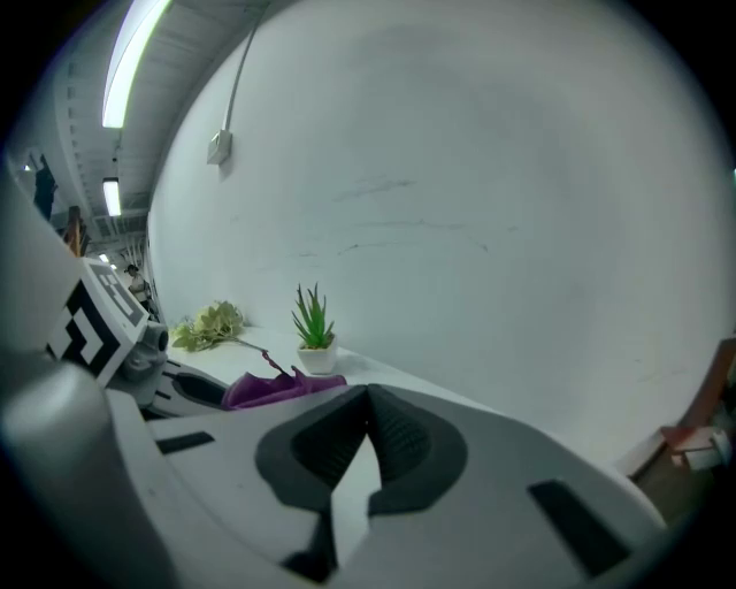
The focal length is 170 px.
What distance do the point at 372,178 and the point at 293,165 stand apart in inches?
6.92

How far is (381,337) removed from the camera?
0.29 m

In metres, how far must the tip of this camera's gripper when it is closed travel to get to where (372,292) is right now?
0.18

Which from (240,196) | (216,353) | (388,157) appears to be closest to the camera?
(388,157)

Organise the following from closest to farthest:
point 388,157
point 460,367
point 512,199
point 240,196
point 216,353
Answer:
point 512,199, point 388,157, point 460,367, point 216,353, point 240,196

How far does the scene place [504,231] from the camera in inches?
7.23

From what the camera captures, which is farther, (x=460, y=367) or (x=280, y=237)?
(x=280, y=237)

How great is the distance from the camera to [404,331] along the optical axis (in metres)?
0.27

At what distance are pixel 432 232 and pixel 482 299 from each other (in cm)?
11.5

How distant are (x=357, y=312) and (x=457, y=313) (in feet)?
0.53

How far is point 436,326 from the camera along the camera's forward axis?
250 mm

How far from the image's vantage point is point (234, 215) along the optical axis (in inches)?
14.93

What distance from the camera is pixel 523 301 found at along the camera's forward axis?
0.19 m

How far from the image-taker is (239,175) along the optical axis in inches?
13.34

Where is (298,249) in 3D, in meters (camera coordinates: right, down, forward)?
(-0.138, -0.093, 0.317)

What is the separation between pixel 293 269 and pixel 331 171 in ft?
0.65

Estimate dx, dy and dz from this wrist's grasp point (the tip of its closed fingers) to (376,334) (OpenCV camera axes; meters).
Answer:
(0.019, 0.011, 0.186)

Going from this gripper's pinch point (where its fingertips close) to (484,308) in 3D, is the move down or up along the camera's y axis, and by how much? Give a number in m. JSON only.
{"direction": "up", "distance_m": 0.036}

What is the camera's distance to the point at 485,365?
0.23 metres

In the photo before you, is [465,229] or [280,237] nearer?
[465,229]

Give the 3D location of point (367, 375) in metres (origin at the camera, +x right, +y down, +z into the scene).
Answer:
(-0.003, 0.110, 0.231)

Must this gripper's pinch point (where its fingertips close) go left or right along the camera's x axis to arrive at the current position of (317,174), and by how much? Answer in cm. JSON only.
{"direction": "left", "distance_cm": 8.4}

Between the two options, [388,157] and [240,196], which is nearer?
[388,157]

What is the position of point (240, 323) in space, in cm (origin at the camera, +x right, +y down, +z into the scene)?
(-36.1, 7.5, 42.0)

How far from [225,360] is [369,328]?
0.975 feet

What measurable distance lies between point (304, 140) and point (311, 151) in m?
0.04

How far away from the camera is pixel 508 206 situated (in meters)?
0.17
